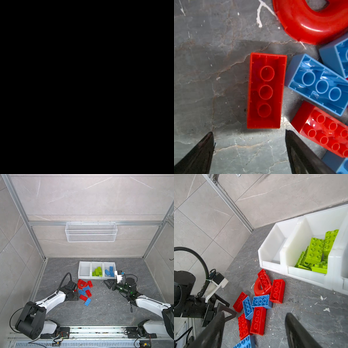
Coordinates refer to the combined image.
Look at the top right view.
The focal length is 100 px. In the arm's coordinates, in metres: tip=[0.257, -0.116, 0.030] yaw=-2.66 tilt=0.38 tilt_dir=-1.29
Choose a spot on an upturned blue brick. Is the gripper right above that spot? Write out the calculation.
Upturned blue brick: pixel (321, 84)
Where the gripper would land: (248, 126)
Error right in the image: about 0.069 m
Error up in the image: about 0.048 m
Image right, in the arm's axes = (cos(yaw), sin(yaw)) = (cos(-2.66), sin(-2.66)) = (-0.886, -0.463)
Image up, in the arm's axes = (-sin(yaw), cos(yaw)) = (0.463, -0.886)
Move = error right * image right + error up * image up = 0.069 * (-0.886, -0.463) + 0.048 * (0.463, -0.886) = (-0.039, -0.074) m
Target = tip + move = (0.257, -0.116) + (-0.039, -0.074) = (0.218, -0.190) m
Length of the move = sqrt((-0.039)^2 + (-0.074)^2) = 0.084 m
Lined up (within 0.02 m)? 0.084 >= 0.02, so no
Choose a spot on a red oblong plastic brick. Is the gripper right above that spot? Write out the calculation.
Red oblong plastic brick: pixel (265, 90)
Where the gripper would land: (248, 126)
Error right in the image: about 0.015 m
Error up in the image: about 0.044 m
Image right, in the arm's axes = (cos(yaw), sin(yaw)) = (cos(-2.66), sin(-2.66)) = (-0.886, -0.463)
Image up, in the arm's axes = (-sin(yaw), cos(yaw)) = (0.463, -0.886)
Move = error right * image right + error up * image up = 0.015 * (-0.886, -0.463) + 0.044 * (0.463, -0.886) = (0.007, -0.046) m
Target = tip + move = (0.257, -0.116) + (0.007, -0.046) = (0.264, -0.162) m
Length of the move = sqrt(0.007^2 + (-0.046)^2) = 0.047 m
Lined up (within 0.02 m)? 0.047 >= 0.02, so no
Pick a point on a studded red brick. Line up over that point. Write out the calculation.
Studded red brick: pixel (326, 130)
Where the gripper would land: (248, 126)
Error right in the image: about 0.081 m
Error up in the image: about 0.002 m
Image right, in the arm's axes = (cos(yaw), sin(yaw)) = (cos(-2.66), sin(-2.66)) = (-0.886, -0.463)
Image up, in the arm's axes = (-sin(yaw), cos(yaw)) = (0.463, -0.886)
Move = error right * image right + error up * image up = 0.081 * (-0.886, -0.463) + 0.002 * (0.463, -0.886) = (-0.071, -0.039) m
Target = tip + move = (0.257, -0.116) + (-0.071, -0.039) = (0.186, -0.155) m
Length of the move = sqrt((-0.071)^2 + (-0.039)^2) = 0.081 m
Lined up before moving (within 0.02 m)? 0.081 >= 0.02, so no
